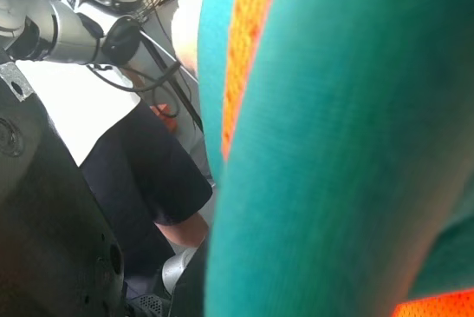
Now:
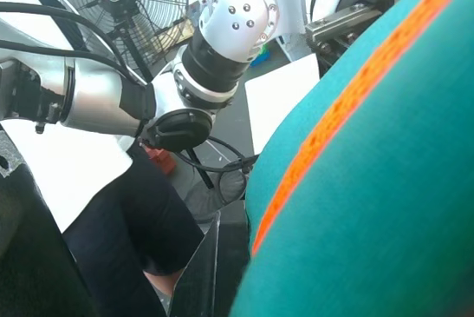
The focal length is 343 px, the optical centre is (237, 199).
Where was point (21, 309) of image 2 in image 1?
[49, 216]
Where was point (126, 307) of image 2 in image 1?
[141, 252]
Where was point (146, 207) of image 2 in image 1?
[150, 156]
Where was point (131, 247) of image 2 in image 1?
[140, 196]
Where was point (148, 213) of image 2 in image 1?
[153, 162]
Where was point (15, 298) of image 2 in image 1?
[43, 205]
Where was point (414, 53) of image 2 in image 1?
out of view
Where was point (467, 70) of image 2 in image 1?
out of view
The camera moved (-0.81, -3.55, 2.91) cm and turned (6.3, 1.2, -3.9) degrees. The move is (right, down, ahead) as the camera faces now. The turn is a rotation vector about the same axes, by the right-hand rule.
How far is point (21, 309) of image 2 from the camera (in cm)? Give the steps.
In image 1: (49, 216)
Lens distortion: small
Without the rotation = (49, 216) rotated by (-6.3, -1.2, 3.9) degrees = (36, 241)
Disparity in y = 241 - 309 = -68 px
Pixels from centre = 241 - 199 = 42 px
Depth = (focal length · move down - pixels from centre · move ahead) / disparity = (343 · (-3.55) - 42 · 2.91) / (-68) = (-1217.65 - 122.22) / (-68) = -1339.87 / (-68) = 19.7 cm
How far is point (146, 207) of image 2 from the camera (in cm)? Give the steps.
In image 1: (150, 156)
Lens distortion: small
Without the rotation = (150, 156) rotated by (-6.3, -1.2, 3.9) degrees = (145, 188)
Disparity in y = 188 - 207 = -19 px
Pixels from centre = 188 - 199 = -11 px
Depth = (focal length · move down - pixels from centre · move ahead) / disparity = (343 · (-3.55) - (-11) · 2.91) / (-19) = (-1217.65 - (-32.01)) / (-19) = -1185.64 / (-19) = 62.4 cm
